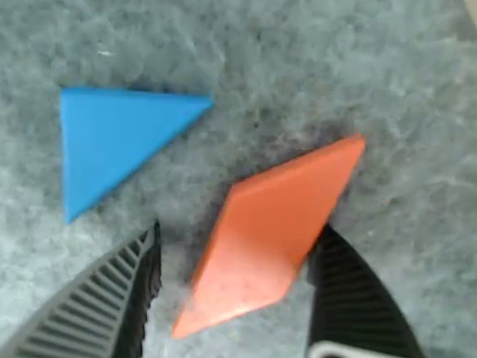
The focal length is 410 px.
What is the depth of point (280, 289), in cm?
11.1
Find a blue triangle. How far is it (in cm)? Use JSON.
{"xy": [113, 128], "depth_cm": 9.2}
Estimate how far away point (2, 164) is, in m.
0.105
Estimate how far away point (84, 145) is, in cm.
9.4
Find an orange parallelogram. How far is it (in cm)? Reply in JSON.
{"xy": [274, 213], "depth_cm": 10.0}
